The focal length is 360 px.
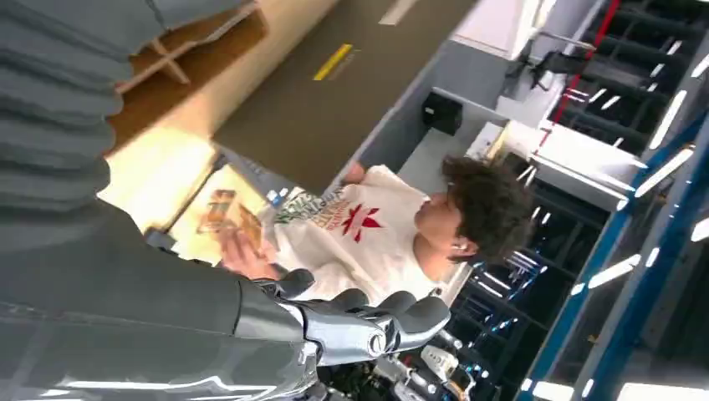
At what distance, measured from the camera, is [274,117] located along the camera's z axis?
46.8 cm

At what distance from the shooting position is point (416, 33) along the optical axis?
450mm

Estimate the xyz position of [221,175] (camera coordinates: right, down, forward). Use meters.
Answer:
(-0.212, -0.045, 0.576)

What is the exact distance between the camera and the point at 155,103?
301 mm

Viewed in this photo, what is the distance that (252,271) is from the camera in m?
0.658

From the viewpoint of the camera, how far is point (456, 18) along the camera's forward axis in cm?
43.6

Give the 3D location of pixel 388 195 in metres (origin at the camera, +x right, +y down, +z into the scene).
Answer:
(0.093, -0.022, 1.011)

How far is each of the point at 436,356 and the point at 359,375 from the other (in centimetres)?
225.3

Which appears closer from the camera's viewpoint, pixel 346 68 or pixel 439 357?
pixel 346 68

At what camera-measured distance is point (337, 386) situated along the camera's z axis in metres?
1.904

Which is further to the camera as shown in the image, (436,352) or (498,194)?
(436,352)

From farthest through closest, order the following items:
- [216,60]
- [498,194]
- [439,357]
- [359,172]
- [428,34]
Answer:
[439,357]
[359,172]
[498,194]
[428,34]
[216,60]

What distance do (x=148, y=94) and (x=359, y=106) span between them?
0.211m

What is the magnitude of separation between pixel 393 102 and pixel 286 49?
24.5cm

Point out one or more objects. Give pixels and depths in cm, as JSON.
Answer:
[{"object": "card", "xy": [227, 215], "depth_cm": 64.4}]

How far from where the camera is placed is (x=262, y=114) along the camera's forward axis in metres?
0.483

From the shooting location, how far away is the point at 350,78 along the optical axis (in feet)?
1.481

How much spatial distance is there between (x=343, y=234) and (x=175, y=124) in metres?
0.570
